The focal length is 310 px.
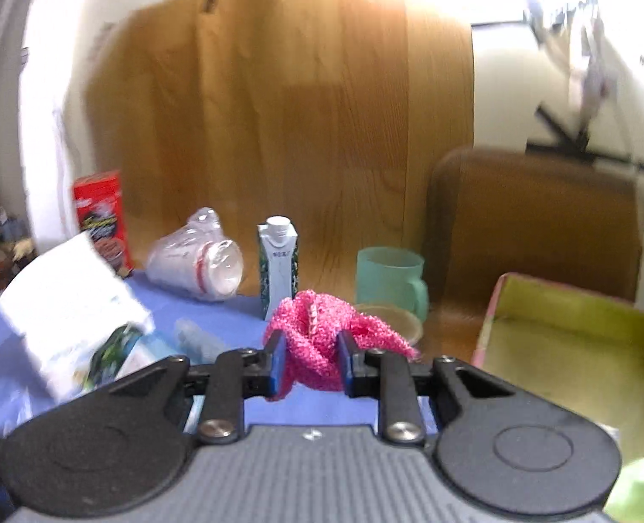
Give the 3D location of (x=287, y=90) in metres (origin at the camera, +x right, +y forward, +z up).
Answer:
(-0.047, 0.400, 0.242)

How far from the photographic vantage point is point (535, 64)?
278 mm

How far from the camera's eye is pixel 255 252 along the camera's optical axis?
510 millimetres

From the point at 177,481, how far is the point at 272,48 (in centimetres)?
48.6

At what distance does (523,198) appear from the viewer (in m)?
0.328

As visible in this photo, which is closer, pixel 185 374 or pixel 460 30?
pixel 185 374

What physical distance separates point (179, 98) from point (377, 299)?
1.491 feet

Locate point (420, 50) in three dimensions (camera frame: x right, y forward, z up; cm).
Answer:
(12.8, 32.5, 26.7)

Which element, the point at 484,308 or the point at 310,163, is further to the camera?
the point at 310,163

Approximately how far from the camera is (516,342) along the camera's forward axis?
0.302 m

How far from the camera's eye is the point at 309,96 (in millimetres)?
395

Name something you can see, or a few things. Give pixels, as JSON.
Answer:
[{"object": "pink knitted cloth", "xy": [319, 334]}]

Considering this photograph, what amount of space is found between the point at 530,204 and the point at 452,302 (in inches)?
6.49

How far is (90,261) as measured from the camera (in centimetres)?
30.1

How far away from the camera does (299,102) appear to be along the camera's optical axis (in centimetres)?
40.2

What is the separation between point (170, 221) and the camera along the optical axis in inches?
21.96

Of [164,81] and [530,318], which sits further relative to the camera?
[164,81]

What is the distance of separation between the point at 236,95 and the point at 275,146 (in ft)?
0.346
